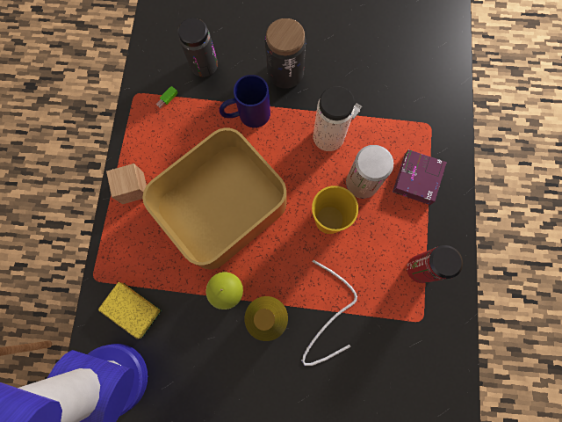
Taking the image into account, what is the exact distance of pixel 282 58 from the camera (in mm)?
758

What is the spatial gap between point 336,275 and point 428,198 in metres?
0.230

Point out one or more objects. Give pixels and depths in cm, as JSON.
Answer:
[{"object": "plug", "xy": [167, 97], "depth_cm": 85.1}, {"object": "mug", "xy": [249, 95], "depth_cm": 83.6}, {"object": "block", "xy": [126, 183], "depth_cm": 76.5}, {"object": "box", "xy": [419, 177], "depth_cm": 78.5}]

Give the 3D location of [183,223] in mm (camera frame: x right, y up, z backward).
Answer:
(-191, -25, -797)

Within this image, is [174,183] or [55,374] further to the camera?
[174,183]

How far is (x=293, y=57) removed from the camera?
759 millimetres

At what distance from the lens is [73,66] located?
194.2 centimetres

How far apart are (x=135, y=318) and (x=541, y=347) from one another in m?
1.607

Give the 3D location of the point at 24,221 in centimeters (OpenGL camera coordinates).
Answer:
(-112.1, -4.4, -176.9)

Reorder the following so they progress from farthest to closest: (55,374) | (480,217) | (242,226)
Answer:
(480,217) > (242,226) > (55,374)

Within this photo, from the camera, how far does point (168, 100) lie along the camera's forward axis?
0.852 m

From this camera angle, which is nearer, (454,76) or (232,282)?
(232,282)

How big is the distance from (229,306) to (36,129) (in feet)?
5.381

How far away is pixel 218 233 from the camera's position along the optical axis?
791 mm

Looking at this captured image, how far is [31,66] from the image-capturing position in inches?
76.59

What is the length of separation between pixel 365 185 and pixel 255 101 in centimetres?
30.6

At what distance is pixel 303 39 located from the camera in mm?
746

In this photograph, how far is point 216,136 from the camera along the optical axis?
76.7cm
